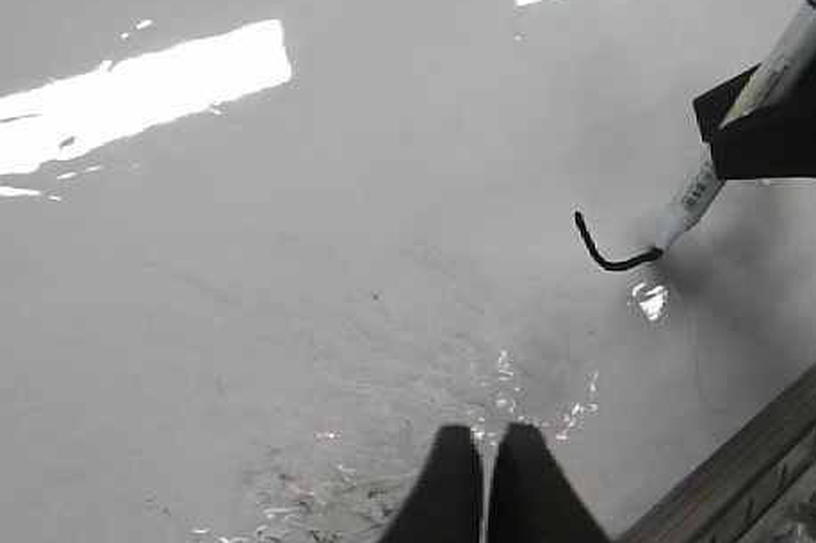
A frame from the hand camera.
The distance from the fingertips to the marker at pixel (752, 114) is 0.26 m.
